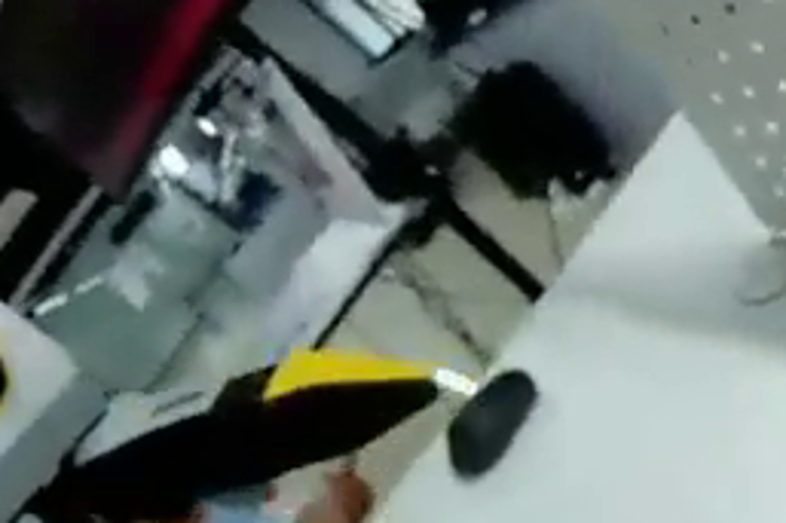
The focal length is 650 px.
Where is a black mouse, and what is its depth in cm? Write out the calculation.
Position in the image: (500, 408)
Opposite edges: (454, 466), (527, 380)
Span in pixels = √((527 - 454)² + (466 - 380)²) = 113 px
True span ≈ 9.2 cm
Depth = focal length · true span / span in pixels = 650 · 9.2 / 113 = 52.9 cm
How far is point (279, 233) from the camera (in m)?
4.761
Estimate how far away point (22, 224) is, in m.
5.229
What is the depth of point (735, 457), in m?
0.327
